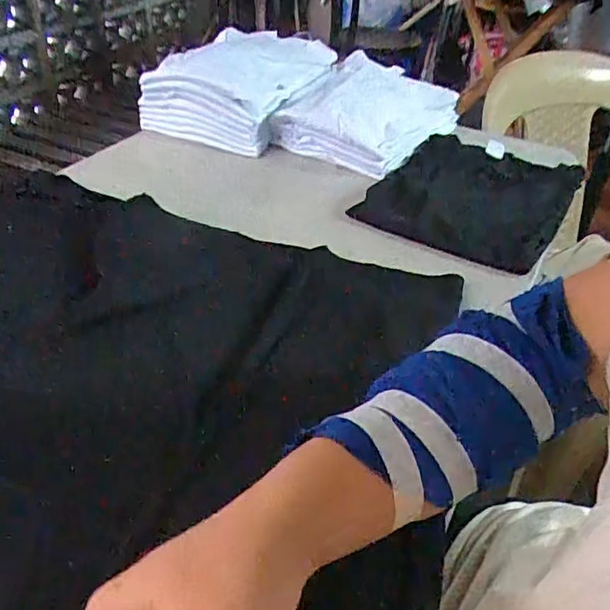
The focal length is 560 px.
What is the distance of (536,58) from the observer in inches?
42.76

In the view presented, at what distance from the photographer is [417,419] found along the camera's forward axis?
0.312 meters

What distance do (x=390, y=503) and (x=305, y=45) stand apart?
74.2cm

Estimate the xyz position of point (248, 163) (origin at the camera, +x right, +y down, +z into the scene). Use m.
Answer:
(-0.081, -0.204, 0.815)

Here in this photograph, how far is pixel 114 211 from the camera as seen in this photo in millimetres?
583

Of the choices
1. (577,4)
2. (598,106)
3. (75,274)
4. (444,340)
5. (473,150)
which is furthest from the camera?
(577,4)

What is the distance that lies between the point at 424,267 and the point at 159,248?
10.86 inches

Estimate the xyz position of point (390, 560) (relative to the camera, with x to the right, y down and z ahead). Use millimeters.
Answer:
(53, 159, 350)

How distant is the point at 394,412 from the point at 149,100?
705mm

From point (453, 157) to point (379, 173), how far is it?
0.335 feet

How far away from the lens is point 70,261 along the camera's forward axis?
1.800ft

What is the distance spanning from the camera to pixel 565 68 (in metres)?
1.103

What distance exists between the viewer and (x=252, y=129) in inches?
31.23

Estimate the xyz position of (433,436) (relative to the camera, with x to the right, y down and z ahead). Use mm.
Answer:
(70, 72, 307)

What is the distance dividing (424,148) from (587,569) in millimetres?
637

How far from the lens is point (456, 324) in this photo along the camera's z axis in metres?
0.353

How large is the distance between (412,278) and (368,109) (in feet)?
1.086

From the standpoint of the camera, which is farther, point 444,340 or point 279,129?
point 279,129

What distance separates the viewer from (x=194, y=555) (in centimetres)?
23.8

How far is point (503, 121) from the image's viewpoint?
1055mm

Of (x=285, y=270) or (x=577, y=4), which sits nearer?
(x=285, y=270)

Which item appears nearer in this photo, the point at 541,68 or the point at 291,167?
the point at 291,167

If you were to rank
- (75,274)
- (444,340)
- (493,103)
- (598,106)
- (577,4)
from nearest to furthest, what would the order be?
(444,340)
(75,274)
(493,103)
(598,106)
(577,4)
